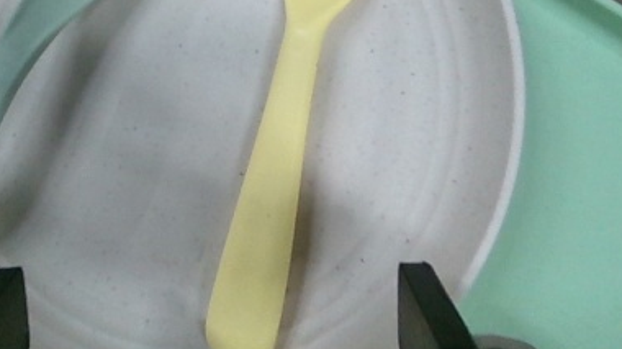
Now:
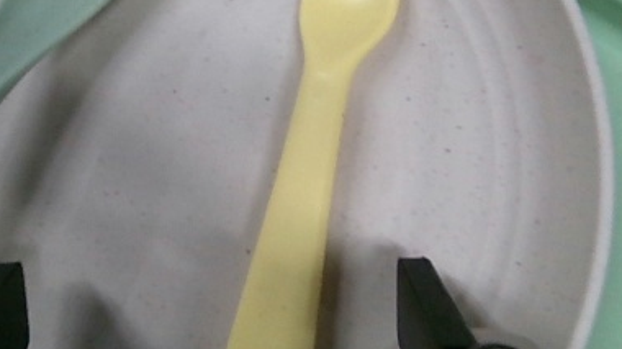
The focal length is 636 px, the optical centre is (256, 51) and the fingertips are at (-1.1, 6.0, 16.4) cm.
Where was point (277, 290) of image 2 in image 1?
[263, 203]
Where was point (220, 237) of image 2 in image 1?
[218, 162]
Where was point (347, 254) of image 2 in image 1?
[320, 175]
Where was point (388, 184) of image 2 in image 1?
[354, 119]
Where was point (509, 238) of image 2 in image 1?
[448, 162]
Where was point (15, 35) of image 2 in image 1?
[49, 0]
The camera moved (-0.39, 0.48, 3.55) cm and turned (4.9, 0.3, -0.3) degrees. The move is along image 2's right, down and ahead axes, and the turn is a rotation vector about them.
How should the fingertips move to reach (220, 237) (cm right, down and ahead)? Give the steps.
Match in image 1: (218, 162)
Lens distortion: small
With the camera's turn undone = (218, 162) rotated by (-4.9, -0.3, 0.3) degrees = (213, 219)
Disparity in y = 219 - 237 = -18 px
Pixels from centre = 219 - 51 = 168 px
Depth = (focal length × move down - pixels from centre × move ahead) / disparity = (636 × 0.48 - 168 × 3.55) / (-18) = (305.28 - 596.4) / (-18) = -291.12 / (-18) = 16.2 cm
Right of the camera = (x - centre x) × depth / focal length = (220 - 256) × 16.2 / 636 = -0.9 cm
Down from the camera = (y - centre y) × depth / focal length = (237 - 51) × 16.2 / 636 = 4.7 cm
Offset = (right, down, depth) - fingertips = (-0.9, 4.7, 16.2) - (-1.1, 6.0, 16.4) = (0.2, -1.3, -0.2) cm
Between the fingers? maybe
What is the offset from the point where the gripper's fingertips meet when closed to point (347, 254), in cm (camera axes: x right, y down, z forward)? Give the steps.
Match in image 1: (320, 175)
Lens distortion: small
With the camera's turn undone = (320, 175) rotated by (-4.9, -0.3, 0.3) degrees = (317, 233)
Disparity in x = 317 - 347 = -30 px
Pixels from centre = 317 - 256 = 61 px
Depth = (focal length × move right - pixels from centre × move ahead) / disparity = (636 × (-0.39) - 61 × 3.55) / (-30) = (-248.04 - 216.55) / (-30) = -464.59 / (-30) = 15.5 cm
Right of the camera = (x - centre x) × depth / focal length = (347 - 256) × 15.5 / 636 = 2.2 cm
Down from the camera = (y - centre y) × depth / focal length = (254 - 51) × 15.5 / 636 = 4.9 cm
Offset = (right, down, depth) - fingertips = (2.2, 4.9, 15.5) - (-1.1, 6.0, 16.4) = (3.3, -1.1, -0.9) cm
Between the fingers? maybe
